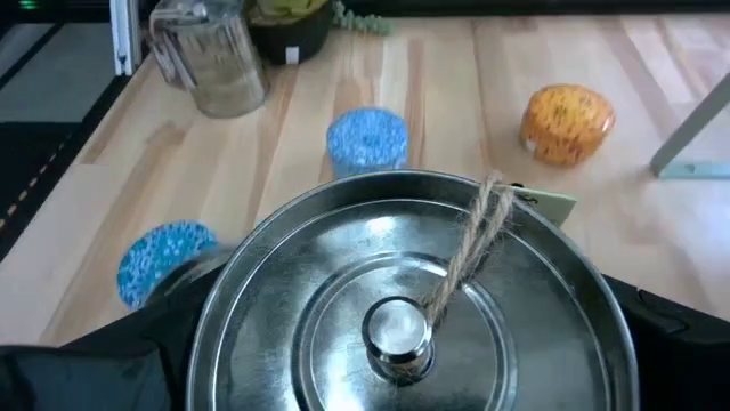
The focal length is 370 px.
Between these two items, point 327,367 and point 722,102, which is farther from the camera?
point 722,102

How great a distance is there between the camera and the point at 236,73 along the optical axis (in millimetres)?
326

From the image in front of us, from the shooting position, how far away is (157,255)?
22.7 centimetres

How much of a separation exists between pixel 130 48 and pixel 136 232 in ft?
0.797

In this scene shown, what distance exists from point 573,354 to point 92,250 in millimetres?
318

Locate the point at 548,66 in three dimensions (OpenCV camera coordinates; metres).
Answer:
(0.187, -0.139, 0.373)

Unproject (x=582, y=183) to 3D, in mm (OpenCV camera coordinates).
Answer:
(172, -16, 289)

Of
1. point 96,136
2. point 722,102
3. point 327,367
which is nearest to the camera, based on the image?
point 327,367

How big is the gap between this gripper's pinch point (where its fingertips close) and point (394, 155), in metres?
0.171

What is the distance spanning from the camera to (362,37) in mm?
424

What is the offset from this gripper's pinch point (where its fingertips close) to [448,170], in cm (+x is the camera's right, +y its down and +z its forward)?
(5.9, -4.6, 19.4)

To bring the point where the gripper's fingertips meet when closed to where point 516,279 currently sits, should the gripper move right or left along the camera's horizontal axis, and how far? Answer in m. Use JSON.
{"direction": "right", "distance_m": 0.026}

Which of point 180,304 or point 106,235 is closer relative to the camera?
point 180,304

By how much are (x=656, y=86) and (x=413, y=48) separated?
23.8 centimetres

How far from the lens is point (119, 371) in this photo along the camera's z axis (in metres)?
0.049

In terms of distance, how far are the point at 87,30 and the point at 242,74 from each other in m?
0.307

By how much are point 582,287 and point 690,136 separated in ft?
0.830

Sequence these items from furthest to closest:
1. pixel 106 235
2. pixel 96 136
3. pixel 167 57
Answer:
pixel 96 136
pixel 167 57
pixel 106 235

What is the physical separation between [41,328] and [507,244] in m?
0.300

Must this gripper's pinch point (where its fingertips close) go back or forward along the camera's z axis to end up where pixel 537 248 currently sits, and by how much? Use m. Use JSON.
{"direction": "back", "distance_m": 0.018}

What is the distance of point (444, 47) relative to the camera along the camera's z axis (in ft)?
1.322

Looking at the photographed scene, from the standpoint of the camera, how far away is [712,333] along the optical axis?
0.197 feet

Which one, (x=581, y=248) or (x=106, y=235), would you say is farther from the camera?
(x=106, y=235)

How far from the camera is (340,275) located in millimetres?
95

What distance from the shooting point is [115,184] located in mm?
315

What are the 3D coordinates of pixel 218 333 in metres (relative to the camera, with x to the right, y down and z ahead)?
(-0.030, 0.027, 0.077)

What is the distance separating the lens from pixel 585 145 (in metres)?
0.274
